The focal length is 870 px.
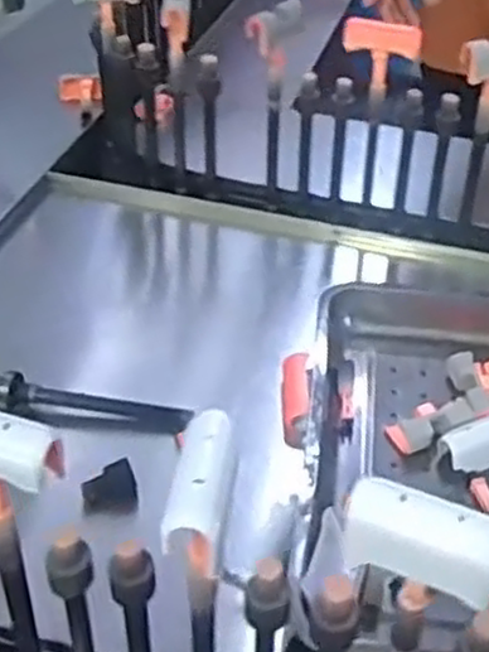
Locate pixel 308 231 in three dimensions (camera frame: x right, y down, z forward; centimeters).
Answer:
(7.8, -11.6, 104.5)

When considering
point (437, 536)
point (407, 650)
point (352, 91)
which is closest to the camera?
point (437, 536)

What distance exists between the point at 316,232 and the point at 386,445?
0.34 meters

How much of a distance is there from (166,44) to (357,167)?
25.8 centimetres

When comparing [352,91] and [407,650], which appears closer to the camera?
[407,650]

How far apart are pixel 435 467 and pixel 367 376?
116mm

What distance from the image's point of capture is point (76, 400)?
0.84m

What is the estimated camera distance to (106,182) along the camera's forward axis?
1.12 m

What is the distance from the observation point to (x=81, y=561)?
510 mm

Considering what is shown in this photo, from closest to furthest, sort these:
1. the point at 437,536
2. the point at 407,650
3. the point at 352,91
1. the point at 437,536
2. the point at 407,650
3. the point at 352,91

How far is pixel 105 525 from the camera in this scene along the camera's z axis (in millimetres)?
751

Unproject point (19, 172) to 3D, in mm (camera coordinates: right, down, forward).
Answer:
(-359, -250, 1411)

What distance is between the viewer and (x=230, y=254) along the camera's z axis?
1.13 meters

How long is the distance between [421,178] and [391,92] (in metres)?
0.12

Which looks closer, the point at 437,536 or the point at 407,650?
the point at 437,536

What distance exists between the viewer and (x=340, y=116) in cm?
95.8

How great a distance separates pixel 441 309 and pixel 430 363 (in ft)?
0.24

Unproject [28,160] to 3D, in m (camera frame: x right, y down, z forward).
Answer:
(-0.347, -0.270, 1.418)

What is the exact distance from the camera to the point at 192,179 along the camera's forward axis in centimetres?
108.9

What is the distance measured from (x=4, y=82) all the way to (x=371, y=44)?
69.8 centimetres

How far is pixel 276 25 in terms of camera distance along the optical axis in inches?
35.51

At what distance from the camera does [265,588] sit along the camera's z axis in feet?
1.57
